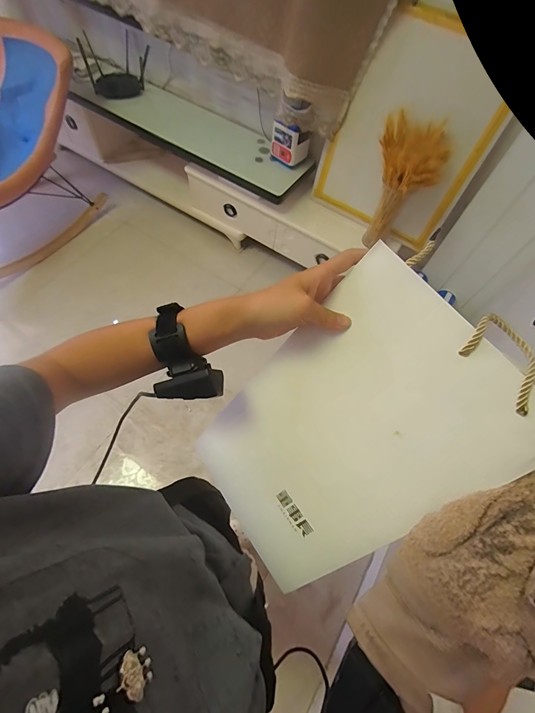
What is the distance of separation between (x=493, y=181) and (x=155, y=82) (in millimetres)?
1611

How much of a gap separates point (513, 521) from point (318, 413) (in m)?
0.182

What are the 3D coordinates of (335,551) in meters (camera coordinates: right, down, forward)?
(0.073, 0.211, 0.363)

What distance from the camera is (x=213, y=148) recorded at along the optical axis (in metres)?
1.694

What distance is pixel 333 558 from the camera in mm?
366

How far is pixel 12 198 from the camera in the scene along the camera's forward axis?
1544 mm

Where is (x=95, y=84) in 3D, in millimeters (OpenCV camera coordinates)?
(-853, -1352, 1666)

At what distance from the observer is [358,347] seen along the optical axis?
1.068 ft

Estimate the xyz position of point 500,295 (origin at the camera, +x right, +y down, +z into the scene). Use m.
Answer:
(1.042, -0.273, 1.505)

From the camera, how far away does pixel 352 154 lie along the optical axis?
1430 mm

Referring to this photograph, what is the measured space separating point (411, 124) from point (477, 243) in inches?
23.41

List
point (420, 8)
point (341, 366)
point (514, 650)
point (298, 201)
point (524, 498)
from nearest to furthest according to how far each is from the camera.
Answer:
point (514, 650), point (524, 498), point (341, 366), point (420, 8), point (298, 201)

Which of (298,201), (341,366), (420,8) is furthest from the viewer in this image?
(298,201)

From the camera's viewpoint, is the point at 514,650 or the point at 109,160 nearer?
the point at 514,650

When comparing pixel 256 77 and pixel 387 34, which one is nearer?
pixel 387 34

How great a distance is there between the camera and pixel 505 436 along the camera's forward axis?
267 millimetres

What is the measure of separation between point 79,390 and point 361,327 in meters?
0.294

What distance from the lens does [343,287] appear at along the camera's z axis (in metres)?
0.327

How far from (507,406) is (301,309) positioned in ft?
0.598

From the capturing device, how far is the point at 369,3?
3.198 ft

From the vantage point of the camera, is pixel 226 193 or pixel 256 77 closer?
pixel 256 77

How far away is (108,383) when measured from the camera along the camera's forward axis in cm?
35.7

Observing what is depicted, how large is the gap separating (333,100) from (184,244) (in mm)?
1116
